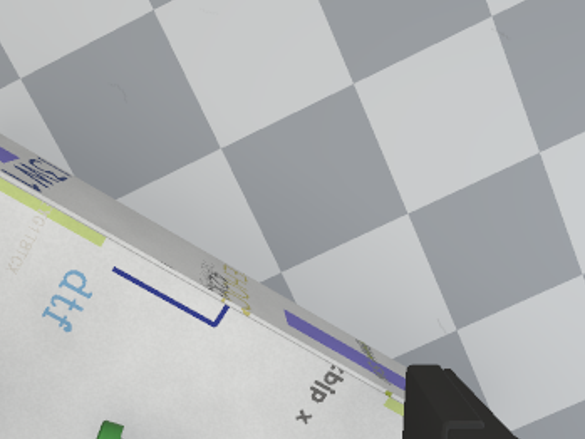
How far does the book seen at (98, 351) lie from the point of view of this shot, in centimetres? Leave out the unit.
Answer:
13.3
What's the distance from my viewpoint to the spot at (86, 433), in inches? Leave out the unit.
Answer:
5.4
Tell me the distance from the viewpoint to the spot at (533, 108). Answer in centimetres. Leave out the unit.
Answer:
16.6
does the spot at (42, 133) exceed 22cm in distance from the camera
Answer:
No.
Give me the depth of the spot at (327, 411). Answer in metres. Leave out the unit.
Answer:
0.144
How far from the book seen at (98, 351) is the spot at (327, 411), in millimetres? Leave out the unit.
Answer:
60
